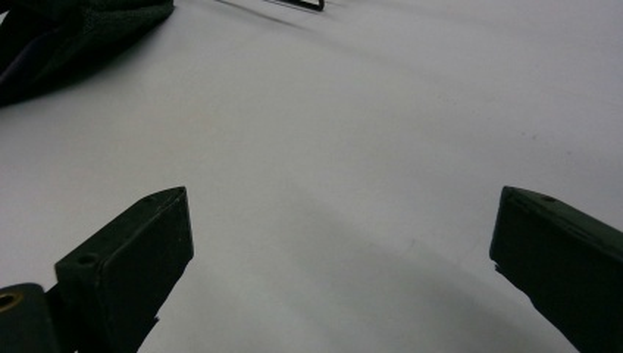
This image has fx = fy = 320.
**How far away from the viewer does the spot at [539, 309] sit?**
3.0 in

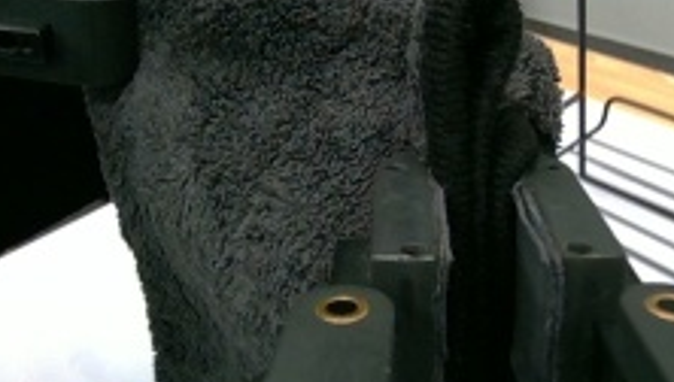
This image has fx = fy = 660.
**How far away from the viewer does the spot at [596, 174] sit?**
16.3 in

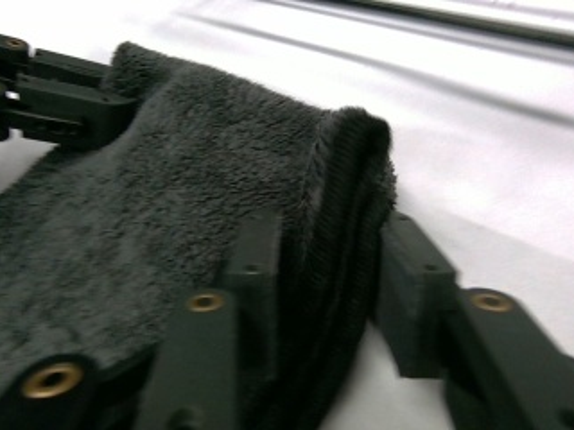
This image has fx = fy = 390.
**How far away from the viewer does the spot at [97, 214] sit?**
4.8 in

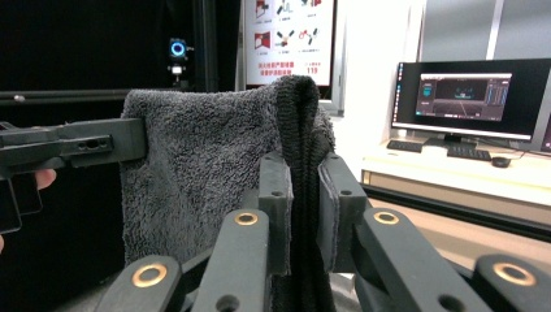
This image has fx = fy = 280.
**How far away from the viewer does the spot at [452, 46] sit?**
60.2 in

